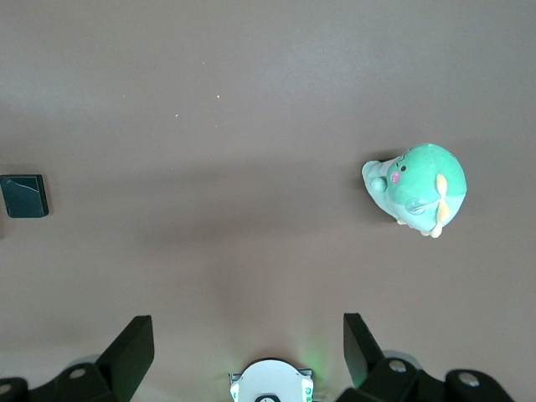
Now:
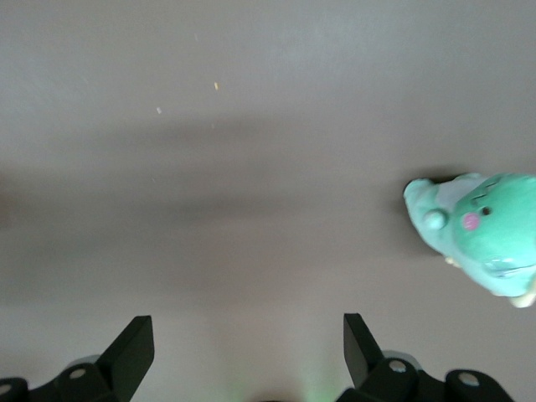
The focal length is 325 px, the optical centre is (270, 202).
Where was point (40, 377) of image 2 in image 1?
[76, 341]
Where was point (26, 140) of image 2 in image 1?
[78, 141]
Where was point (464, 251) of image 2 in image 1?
[394, 199]
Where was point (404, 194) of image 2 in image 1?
[361, 173]
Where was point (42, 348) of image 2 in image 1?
[79, 314]
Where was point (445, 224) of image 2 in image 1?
[386, 187]
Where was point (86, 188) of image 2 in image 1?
[121, 177]
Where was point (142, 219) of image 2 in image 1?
[163, 200]
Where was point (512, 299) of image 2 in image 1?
[429, 232]
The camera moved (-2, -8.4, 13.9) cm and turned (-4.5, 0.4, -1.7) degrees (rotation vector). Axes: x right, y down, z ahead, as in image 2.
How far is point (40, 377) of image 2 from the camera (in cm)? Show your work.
Same point in image 1: (76, 341)
Lens distortion: small
Without the rotation = (76, 341) rotated by (4.5, -0.4, 1.7) degrees = (75, 307)
Disparity in y = 307 - 377 = -70 px
Pixels from centre = 307 - 202 = 105 px
Depth = (focal length × move down - pixels from centre × move ahead) / disparity = (325 × (-8.4) - 105 × 13.9) / (-70) = (-2730 - 1459.5) / (-70) = -4189.5 / (-70) = 59.9 cm
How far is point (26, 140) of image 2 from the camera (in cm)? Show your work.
Same point in image 1: (78, 141)
Lens distortion: small
Without the rotation = (78, 141) rotated by (4.5, -0.4, 1.7) degrees = (74, 108)
Disparity in x = 74 - 26 = 48 px
Pixels from centre = 74 - 270 = -196 px
Depth = (focal length × move right - pixels from centre × move ahead) / disparity = (325 × (-2) - (-196) × 13.9) / 48 = (-650 - (-2724.4)) / 48 = 2074.4 / 48 = 43.2 cm
